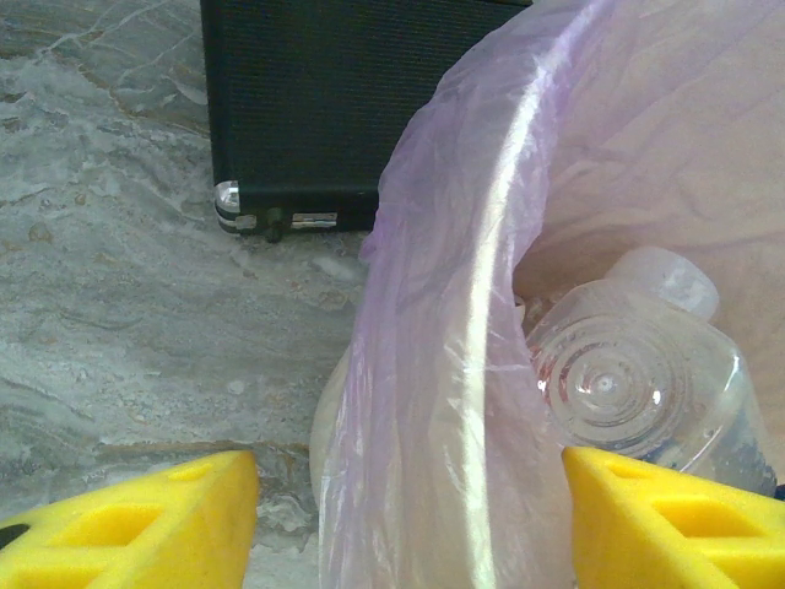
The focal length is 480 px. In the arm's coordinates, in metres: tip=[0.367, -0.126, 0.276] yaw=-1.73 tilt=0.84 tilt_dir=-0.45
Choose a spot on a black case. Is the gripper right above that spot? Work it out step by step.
Black case: pixel (331, 112)
Spot straight below the gripper: (290, 470)
Gap right in the image ≈ 0.004 m
Gap up in the image ≈ 0.241 m
Image right, in the arm's axes = (cos(yaw), sin(yaw)) = (cos(-1.73), sin(-1.73)) = (-0.159, -0.987)
Image up, in the arm's axes = (-sin(yaw), cos(yaw)) = (0.987, -0.159)
Move = gap right × image right + gap up × image up = 0.004 × (-0.159, -0.987) + 0.241 × (0.987, -0.159) = (0.237, -0.042) m
Target = tip + move = (0.367, -0.126) + (0.237, -0.042) = (0.604, -0.168) m
Length of the move = √(0.237² + (-0.042)²) = 0.241 m
Lined up (within 0.02 m)? 0.241 ≥ 0.02, so no
